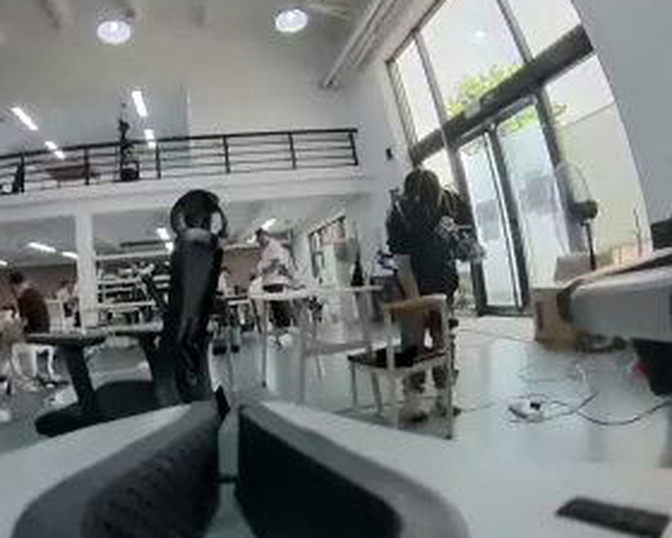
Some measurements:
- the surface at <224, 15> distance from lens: 225.0 inches
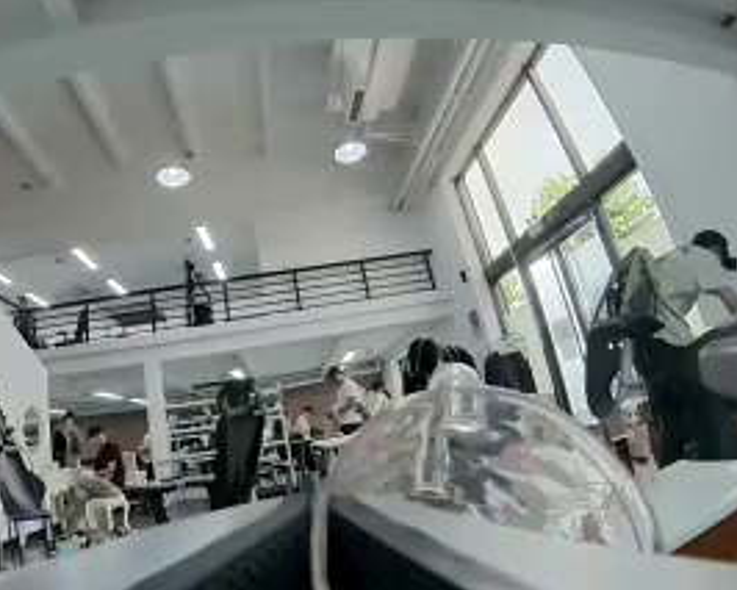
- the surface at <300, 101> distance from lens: 263.3 inches
